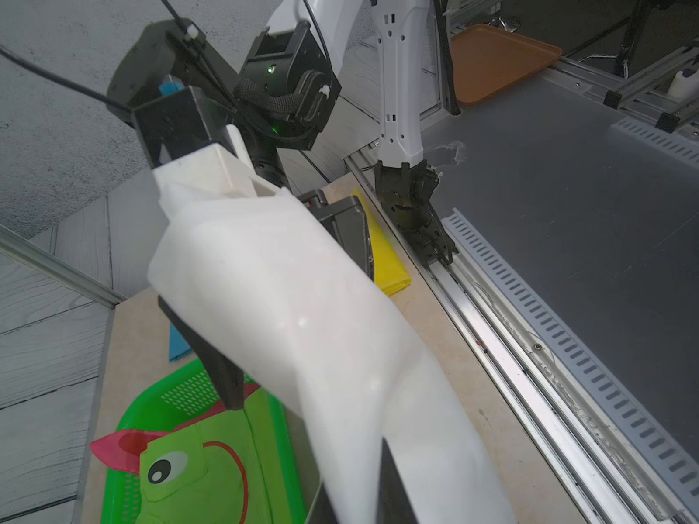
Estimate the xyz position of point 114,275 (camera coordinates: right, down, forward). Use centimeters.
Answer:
(-59.4, 3.4, 74.9)

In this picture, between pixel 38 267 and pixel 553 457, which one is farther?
pixel 38 267

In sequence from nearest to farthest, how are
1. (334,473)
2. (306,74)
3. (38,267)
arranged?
(334,473) → (306,74) → (38,267)

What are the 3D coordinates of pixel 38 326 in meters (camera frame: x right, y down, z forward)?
(-0.637, 0.124, 0.603)

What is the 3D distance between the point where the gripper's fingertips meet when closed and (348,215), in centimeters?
12.6

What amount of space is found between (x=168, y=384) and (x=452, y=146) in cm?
69.3

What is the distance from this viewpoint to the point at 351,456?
0.065 metres

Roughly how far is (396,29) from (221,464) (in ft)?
1.890

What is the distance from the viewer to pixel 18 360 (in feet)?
1.780

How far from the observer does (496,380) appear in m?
0.392

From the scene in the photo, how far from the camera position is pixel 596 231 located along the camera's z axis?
45.7cm

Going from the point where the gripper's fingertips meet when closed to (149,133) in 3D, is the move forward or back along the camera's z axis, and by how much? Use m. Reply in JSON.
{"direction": "forward", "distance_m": 0.024}

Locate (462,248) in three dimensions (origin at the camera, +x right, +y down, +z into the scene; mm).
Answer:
(200, -20, 515)

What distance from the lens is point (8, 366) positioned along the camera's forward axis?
52.7 centimetres

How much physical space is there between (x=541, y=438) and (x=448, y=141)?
1.849ft

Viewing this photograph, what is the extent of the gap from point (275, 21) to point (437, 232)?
14.11 inches

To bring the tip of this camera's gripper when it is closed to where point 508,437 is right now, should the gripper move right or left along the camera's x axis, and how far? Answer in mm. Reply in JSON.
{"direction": "right", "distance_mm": 197}

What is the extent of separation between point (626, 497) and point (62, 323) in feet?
3.265

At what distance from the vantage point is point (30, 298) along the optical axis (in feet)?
2.030

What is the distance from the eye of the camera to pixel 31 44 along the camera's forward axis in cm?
49.7

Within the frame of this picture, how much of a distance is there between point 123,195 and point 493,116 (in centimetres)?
84.6

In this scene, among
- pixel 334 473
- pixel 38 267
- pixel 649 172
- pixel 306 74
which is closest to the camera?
pixel 334 473

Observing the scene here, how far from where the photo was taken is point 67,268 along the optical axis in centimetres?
68.2

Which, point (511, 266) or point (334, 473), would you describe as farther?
point (511, 266)

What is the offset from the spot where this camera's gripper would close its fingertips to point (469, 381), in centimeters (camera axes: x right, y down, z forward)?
(16.8, 10.2, 31.0)

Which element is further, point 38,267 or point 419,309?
point 38,267

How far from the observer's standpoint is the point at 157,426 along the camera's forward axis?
17.88 inches
